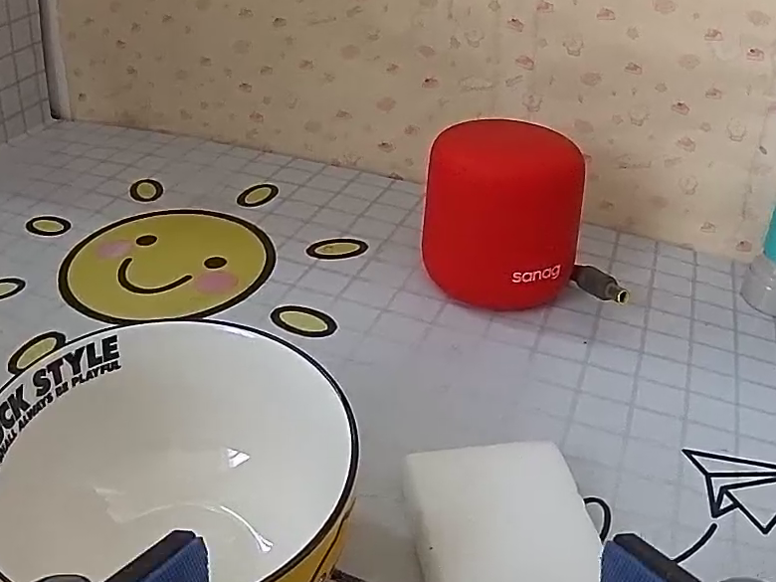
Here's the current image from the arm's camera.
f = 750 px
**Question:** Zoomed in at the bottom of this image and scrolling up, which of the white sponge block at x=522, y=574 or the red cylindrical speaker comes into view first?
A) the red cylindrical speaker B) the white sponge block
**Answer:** B

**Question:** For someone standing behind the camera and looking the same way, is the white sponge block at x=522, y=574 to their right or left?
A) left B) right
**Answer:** B

